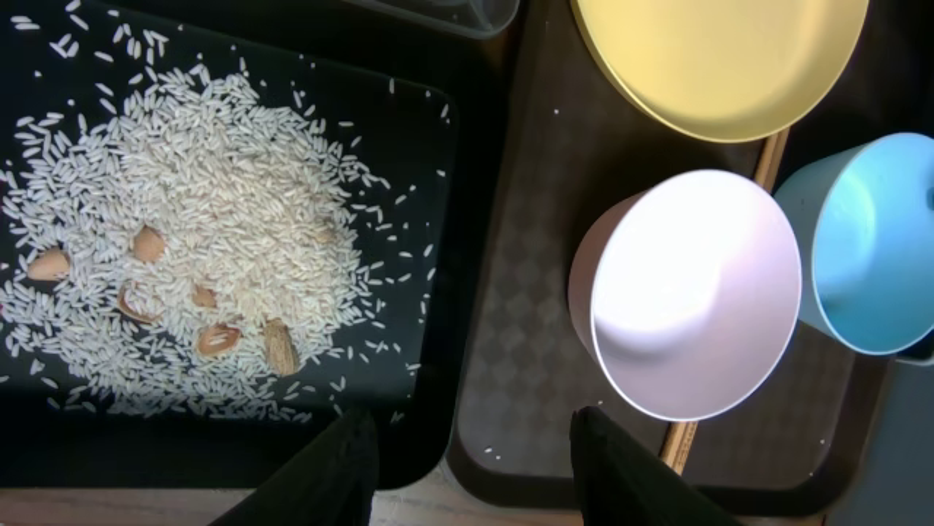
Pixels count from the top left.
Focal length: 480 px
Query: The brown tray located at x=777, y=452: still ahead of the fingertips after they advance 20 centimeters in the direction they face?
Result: No
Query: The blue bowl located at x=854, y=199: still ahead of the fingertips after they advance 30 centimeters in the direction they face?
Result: No
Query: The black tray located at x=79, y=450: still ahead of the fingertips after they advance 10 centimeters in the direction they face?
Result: No
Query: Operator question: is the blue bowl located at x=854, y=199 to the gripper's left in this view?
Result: No
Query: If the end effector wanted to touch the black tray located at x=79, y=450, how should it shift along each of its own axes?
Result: 15.2 centimeters to the left, 7.4 centimeters down and 6.2 centimeters forward
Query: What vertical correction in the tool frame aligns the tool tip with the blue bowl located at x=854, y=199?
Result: 2.3 centimeters down
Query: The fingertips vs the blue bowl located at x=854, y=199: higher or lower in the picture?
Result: Lower
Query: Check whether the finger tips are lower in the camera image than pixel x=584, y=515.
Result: No
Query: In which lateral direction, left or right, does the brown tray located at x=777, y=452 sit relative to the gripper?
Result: Right
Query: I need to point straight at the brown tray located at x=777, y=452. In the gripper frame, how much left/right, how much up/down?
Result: 20.3 centimeters to the right and 17.6 centimeters down
